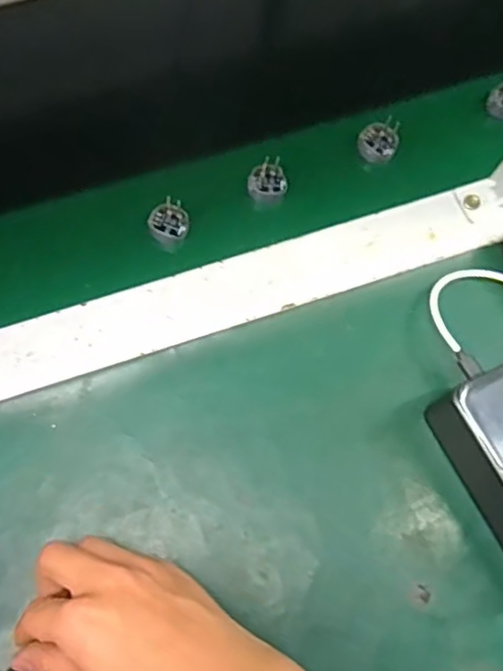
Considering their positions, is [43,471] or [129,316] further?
[129,316]

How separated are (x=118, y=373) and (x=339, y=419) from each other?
150 millimetres

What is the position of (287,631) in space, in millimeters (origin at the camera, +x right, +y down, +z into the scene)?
(19, 174, 377)

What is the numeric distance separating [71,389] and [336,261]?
0.208 meters

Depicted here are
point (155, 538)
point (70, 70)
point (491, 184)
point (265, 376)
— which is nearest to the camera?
point (155, 538)

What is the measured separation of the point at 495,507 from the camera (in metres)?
0.413

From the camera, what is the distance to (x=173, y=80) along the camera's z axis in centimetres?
109.0

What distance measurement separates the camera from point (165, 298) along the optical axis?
444mm

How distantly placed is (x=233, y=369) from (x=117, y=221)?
0.146 meters

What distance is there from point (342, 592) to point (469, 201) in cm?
29.1

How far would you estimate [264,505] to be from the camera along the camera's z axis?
0.408 m

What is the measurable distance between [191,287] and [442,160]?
0.777 ft

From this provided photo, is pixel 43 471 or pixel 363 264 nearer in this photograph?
pixel 43 471

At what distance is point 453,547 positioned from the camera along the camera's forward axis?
40.6cm

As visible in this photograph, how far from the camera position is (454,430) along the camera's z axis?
0.432m

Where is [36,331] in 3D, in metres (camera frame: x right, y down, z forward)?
(-0.151, -0.003, 0.432)

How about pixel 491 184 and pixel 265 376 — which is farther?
pixel 491 184

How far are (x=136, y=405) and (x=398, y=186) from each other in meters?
0.271

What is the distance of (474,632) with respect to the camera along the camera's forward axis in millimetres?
391

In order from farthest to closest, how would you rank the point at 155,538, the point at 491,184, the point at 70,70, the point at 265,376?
the point at 70,70
the point at 491,184
the point at 265,376
the point at 155,538

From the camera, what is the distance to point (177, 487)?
0.403 m

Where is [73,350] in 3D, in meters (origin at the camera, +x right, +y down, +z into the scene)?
(-0.123, 0.010, 0.427)

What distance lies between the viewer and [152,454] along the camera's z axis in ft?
1.333
